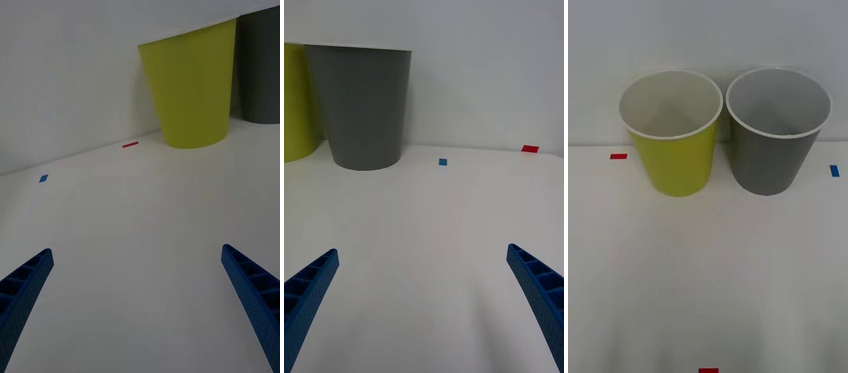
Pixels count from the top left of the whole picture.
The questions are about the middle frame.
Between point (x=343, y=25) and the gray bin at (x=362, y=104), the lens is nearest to the gray bin at (x=362, y=104).
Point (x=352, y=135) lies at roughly 43.6cm from the camera.
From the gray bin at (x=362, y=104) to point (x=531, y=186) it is 36.5cm.
